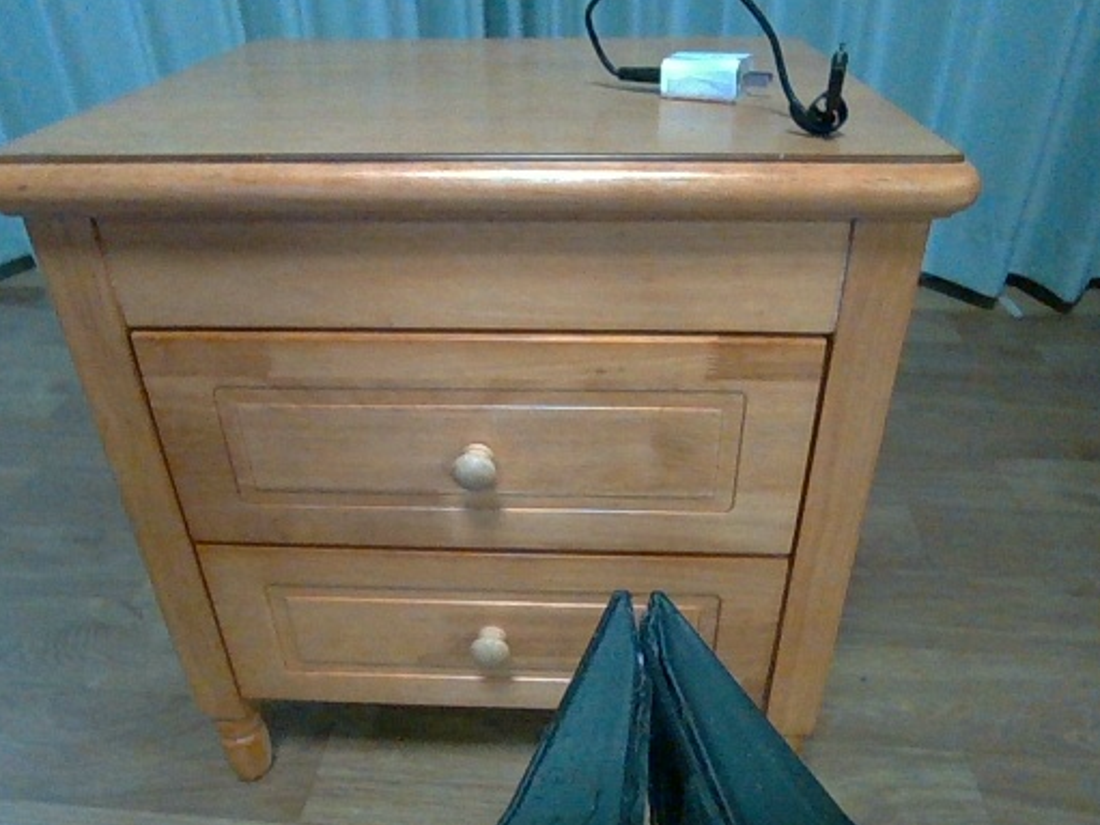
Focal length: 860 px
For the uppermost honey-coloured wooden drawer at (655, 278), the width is 2.2 in.
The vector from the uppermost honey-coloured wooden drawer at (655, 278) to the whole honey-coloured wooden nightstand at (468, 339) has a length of 4.0 in.
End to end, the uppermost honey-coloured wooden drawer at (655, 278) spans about 14.7 in.
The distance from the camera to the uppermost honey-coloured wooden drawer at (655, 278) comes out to 17.1 in.
